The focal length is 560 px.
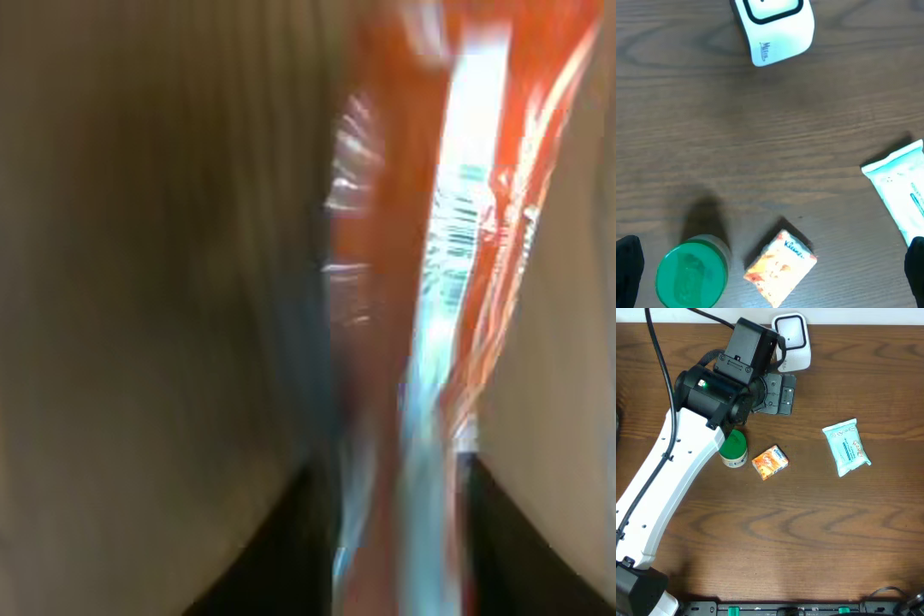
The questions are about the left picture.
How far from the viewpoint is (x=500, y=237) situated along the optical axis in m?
0.15

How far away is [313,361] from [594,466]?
0.301 ft

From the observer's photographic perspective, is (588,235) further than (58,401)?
No

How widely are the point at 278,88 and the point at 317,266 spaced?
0.201ft

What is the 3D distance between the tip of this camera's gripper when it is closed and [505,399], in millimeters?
83

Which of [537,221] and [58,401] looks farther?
[58,401]

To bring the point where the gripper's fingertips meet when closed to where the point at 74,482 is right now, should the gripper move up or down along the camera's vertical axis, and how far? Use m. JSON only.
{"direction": "down", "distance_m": 0.034}

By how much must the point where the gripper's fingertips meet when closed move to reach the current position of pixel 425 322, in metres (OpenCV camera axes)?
(0.022, -0.030, 0.066)

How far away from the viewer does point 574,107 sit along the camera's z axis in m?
0.15

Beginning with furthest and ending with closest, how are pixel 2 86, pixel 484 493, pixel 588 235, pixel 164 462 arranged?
pixel 2 86
pixel 164 462
pixel 588 235
pixel 484 493

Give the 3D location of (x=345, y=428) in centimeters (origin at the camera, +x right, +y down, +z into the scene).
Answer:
(1.2, 3.9, 17.8)

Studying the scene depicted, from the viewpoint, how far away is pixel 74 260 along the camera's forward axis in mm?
226

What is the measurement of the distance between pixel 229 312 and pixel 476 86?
0.11 meters

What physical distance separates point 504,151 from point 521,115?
11 mm

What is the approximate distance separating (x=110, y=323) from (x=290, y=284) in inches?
3.03

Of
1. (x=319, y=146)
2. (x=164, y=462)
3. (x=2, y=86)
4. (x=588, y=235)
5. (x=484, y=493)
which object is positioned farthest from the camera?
(x=2, y=86)

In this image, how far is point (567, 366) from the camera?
15.5 cm

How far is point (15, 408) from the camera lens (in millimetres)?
242

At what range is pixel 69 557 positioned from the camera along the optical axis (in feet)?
0.77

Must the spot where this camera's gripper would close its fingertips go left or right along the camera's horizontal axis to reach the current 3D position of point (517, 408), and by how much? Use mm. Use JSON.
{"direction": "right", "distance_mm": 51}

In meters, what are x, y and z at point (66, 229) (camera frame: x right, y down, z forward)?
(-0.092, -0.030, 0.227)

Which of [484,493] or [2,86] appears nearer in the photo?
[484,493]

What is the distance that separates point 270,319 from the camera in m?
0.19

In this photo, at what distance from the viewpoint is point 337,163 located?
176 millimetres

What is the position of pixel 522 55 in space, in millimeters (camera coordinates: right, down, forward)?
(61, -72, 151)

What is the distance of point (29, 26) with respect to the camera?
0.23 metres

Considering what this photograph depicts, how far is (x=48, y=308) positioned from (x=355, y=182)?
137mm
